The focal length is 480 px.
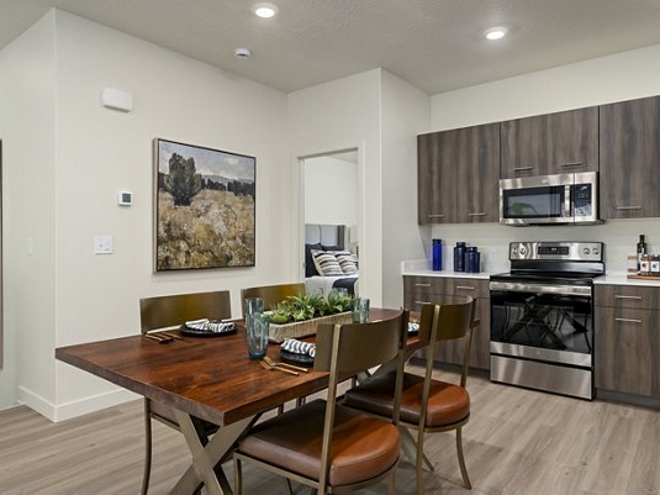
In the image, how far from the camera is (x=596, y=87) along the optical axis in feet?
13.0

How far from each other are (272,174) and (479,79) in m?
2.11

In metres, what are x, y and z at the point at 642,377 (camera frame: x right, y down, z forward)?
(2.12, 0.88, 3.29)

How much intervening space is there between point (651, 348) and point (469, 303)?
1.98m

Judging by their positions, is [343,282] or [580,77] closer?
[580,77]

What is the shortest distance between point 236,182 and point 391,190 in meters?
1.37

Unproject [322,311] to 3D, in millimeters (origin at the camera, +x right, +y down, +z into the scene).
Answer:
(-35, 295, 2187)

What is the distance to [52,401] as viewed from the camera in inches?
120

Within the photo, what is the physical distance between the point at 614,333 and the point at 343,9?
2.88 metres

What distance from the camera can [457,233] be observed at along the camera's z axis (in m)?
4.75

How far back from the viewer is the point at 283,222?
4654 millimetres

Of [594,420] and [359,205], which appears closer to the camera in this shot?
[594,420]

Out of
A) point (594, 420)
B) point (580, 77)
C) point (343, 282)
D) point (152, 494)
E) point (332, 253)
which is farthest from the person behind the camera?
point (332, 253)

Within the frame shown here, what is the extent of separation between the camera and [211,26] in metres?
3.27

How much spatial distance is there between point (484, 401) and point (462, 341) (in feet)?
2.26

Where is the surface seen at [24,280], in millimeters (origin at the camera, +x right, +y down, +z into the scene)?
(-2192, 238, 3357)

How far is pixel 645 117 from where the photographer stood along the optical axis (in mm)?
3493

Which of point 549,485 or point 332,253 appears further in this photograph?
point 332,253

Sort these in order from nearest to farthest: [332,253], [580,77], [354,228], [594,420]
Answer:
[594,420]
[580,77]
[332,253]
[354,228]

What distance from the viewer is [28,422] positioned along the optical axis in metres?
2.99

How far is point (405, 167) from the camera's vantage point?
442 centimetres

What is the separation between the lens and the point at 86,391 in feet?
10.4

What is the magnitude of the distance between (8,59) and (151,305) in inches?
104
